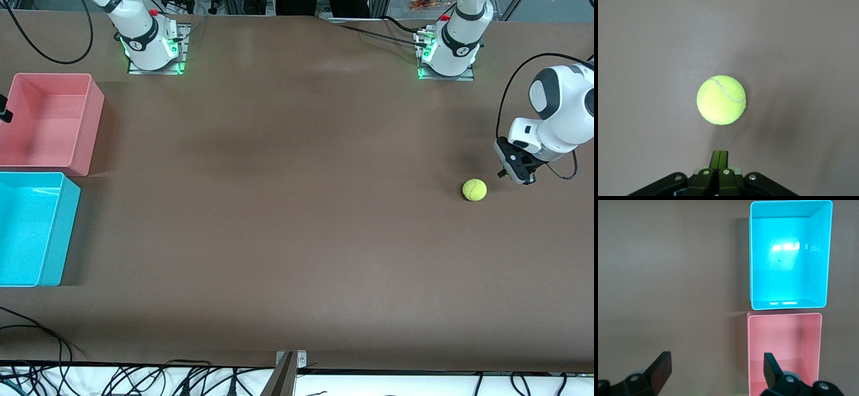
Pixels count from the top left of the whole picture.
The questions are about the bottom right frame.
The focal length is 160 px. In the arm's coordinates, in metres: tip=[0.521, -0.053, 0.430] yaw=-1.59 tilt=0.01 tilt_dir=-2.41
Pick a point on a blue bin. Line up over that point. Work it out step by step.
Blue bin: at (789, 305)
Where the gripper would land: (724, 300)
Offset right in the image ≈ 0.217 m
Offset up in the image ≈ -0.009 m
Image right, in the arm's axes = (cos(yaw), sin(yaw)) = (cos(-1.59), sin(-1.59)) = (-0.019, -1.000)
Image up, in the arm's axes = (-sin(yaw), cos(yaw)) = (1.000, -0.019)
Move = offset right × image right + offset up × image up = 0.217 × (-0.019, -1.000) + (-0.009) × (1.000, -0.019) = (-0.013, -0.217) m
New position = tip + move = (0.521, -0.053) + (-0.013, -0.217) = (0.508, -0.270) m
Length of the move = √((-0.013)² + (-0.217)²) = 0.217 m
Lined up already (within 0.02 m)? 0.217 ≥ 0.02, so no
